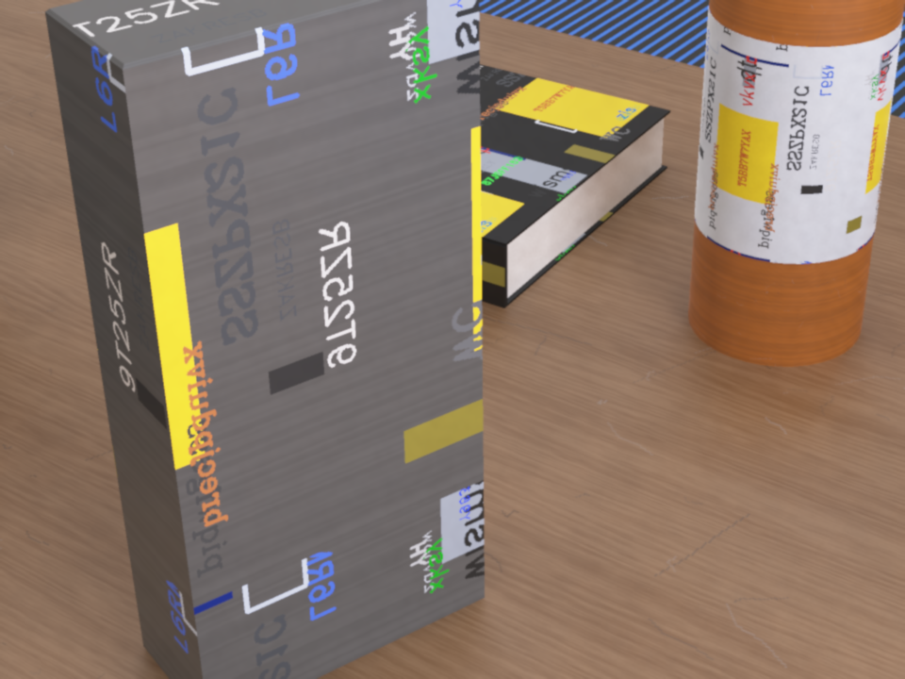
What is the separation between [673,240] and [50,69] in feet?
1.053

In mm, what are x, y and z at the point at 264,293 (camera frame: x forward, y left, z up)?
(381, 42, 10)

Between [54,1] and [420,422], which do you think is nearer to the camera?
[420,422]

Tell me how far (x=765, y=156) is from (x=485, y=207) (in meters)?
0.120

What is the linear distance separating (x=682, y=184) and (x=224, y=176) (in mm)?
353

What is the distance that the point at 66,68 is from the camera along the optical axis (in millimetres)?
363

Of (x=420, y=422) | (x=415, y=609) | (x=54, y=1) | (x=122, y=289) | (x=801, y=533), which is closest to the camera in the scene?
(x=122, y=289)

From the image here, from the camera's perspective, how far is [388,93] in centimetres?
37.7

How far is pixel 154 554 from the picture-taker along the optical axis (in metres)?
0.424

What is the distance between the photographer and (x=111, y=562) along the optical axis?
49.2cm

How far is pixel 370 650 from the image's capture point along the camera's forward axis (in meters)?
0.456

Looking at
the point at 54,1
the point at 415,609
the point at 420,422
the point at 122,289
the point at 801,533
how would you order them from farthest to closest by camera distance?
the point at 54,1, the point at 801,533, the point at 415,609, the point at 420,422, the point at 122,289

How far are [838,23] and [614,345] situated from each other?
138 millimetres

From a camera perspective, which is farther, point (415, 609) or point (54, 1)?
point (54, 1)

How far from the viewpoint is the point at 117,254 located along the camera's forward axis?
0.374 m

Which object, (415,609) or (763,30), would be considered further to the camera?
(763,30)

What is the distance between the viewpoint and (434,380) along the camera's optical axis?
16.73 inches

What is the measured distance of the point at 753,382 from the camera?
564mm

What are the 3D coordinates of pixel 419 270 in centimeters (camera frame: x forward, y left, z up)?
(40.6, 0.8, 1.7)

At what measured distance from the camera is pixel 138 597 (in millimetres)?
449

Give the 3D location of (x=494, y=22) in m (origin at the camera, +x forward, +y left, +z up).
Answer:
(0.830, -0.021, 0.155)

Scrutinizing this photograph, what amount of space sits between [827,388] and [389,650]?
0.611 feet

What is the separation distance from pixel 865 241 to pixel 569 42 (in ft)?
0.929
